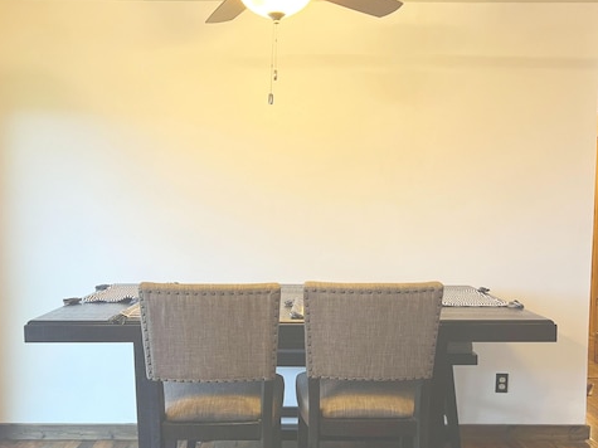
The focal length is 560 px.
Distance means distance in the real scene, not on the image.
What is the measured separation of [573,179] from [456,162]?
2.15 ft

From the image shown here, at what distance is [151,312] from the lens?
6.25ft

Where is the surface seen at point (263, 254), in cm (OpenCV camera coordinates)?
(-20, 17, 314)

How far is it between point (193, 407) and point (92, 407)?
1411mm

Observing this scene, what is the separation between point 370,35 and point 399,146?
62 cm

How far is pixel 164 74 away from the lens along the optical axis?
3.10 metres

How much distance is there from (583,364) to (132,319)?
8.28 feet

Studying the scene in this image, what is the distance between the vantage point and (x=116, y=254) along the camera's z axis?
312 centimetres

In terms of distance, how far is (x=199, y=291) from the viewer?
6.18ft

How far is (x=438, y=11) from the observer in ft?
10.2

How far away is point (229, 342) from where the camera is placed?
6.30 ft

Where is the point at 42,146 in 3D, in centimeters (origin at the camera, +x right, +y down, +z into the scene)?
(-142, -43, 310)

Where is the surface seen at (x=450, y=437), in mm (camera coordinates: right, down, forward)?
(759, 1072, 2775)

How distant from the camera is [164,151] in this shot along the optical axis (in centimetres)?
311

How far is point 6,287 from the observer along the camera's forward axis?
3116 mm

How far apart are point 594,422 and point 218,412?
8.54ft

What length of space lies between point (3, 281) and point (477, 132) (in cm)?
278

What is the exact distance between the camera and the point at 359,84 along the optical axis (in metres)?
3.12
